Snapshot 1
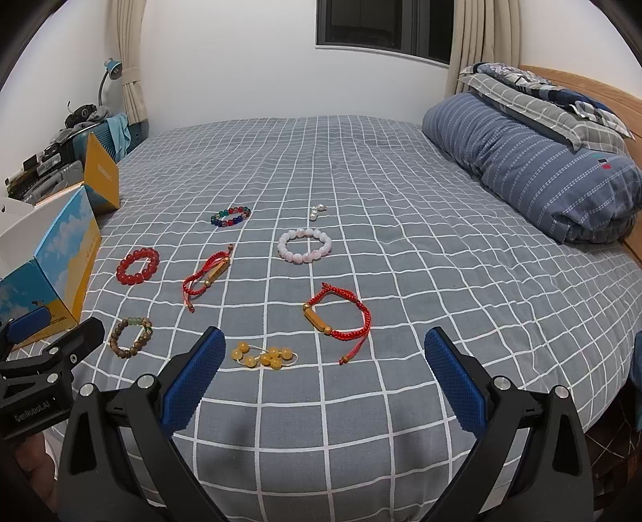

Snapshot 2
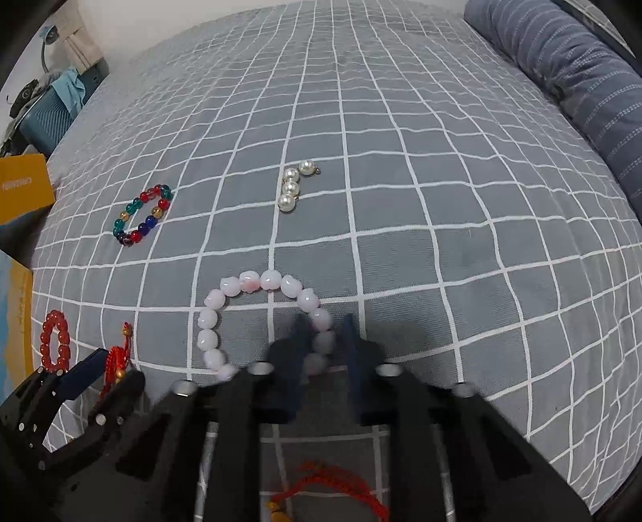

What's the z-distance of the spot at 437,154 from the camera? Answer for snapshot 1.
~84.4 cm
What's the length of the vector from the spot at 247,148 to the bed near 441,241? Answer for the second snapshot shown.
~17.6 cm
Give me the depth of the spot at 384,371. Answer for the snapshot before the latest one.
~19.1 cm
